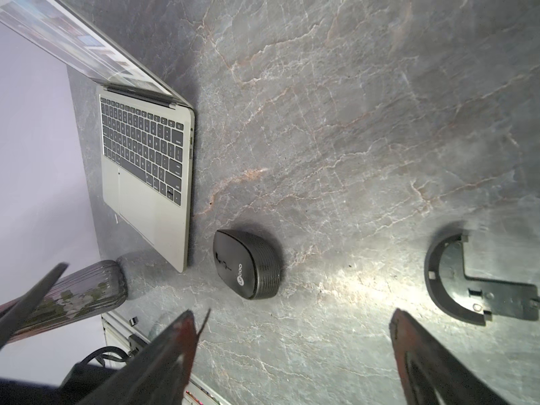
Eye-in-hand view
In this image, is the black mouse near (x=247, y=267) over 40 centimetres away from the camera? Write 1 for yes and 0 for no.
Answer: 0
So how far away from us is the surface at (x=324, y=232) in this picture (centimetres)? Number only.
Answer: 19.0
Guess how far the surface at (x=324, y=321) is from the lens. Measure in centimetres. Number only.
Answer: 20.4
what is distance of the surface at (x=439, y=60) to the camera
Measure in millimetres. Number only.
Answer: 123
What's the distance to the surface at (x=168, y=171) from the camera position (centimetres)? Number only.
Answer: 33.1
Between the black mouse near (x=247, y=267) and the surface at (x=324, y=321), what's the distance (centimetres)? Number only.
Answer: 8.4
